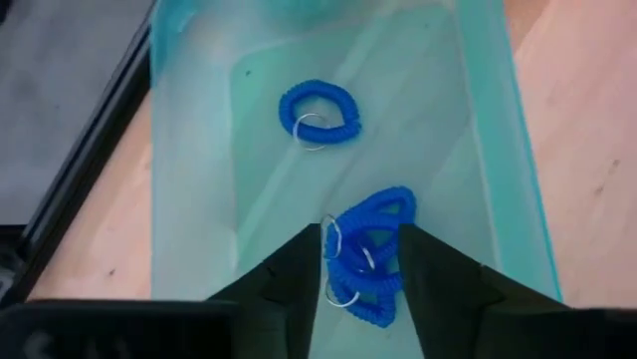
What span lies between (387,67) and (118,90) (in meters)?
0.219

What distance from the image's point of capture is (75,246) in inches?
10.93

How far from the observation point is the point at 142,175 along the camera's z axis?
0.265m

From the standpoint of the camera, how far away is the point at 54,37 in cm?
139.1

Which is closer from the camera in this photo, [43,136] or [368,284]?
[368,284]

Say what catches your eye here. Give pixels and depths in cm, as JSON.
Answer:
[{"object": "teal tray", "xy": [190, 200], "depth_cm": 21.0}]

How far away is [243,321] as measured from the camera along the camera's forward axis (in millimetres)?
35

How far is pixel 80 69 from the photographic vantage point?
4.330 ft

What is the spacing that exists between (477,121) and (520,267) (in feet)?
0.280

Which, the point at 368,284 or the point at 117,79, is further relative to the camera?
the point at 117,79

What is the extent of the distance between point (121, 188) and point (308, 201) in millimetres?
168

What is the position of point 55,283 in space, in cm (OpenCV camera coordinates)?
(-23.3, 8.8, 27.9)

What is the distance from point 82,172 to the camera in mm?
271

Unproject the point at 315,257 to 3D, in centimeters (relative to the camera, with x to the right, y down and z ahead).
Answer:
(-0.2, 1.9, 8.3)

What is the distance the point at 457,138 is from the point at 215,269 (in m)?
0.184

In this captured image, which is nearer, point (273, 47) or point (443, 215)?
point (443, 215)

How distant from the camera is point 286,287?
0.206ft

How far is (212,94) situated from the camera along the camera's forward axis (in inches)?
9.36
